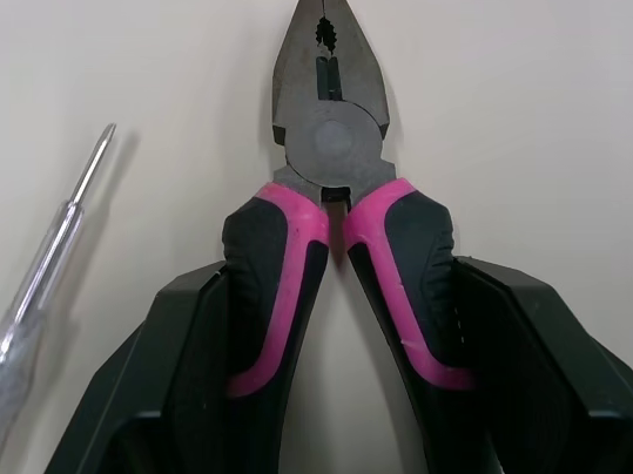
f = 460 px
What distance separates the pink-and-black pliers at (334,153) from the camera in mm? Roughly is fine. 99 mm
What distance separates the point at (372,327) from the camera in mm? Roughly is fine. 102 mm
What distance separates the point at (379,263) from the camera in mm? Roughly is fine. 87 mm
What distance separates the point at (378,201) from the camera in mm? Roughly is fine. 93 mm
What distance separates the point at (348,332) from the camera in mm? Roughly is fine. 102 mm
What distance separates the point at (53,467) from the camera in mm? Roughly is fine. 54 mm
Which is farther away in this picture, the point at (244,339) or the point at (113,184)? the point at (113,184)
